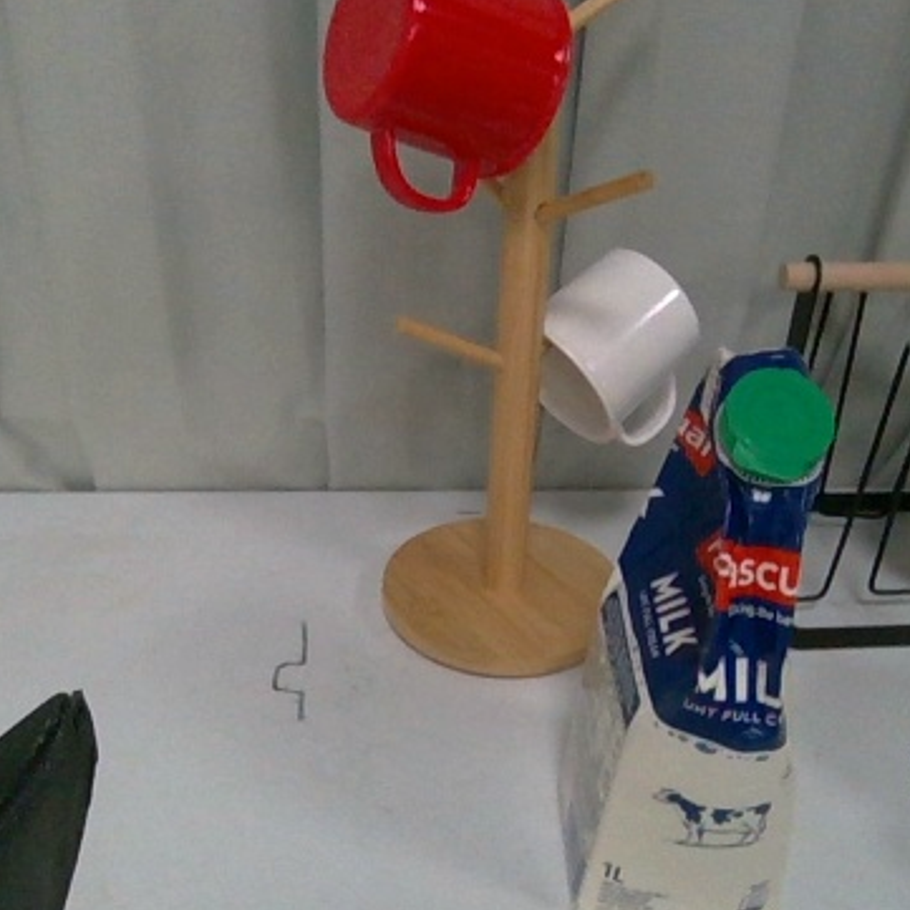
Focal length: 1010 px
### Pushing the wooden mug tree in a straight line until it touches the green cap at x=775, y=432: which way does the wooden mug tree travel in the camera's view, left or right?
right

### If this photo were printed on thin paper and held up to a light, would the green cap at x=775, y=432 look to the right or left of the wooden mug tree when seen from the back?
left

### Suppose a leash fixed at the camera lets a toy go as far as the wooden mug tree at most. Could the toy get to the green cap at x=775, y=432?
yes

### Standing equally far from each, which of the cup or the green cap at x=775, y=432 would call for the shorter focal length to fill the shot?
the cup

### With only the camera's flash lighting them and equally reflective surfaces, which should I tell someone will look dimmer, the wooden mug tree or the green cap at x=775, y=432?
the wooden mug tree

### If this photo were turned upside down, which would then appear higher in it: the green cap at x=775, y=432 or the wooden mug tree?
the wooden mug tree

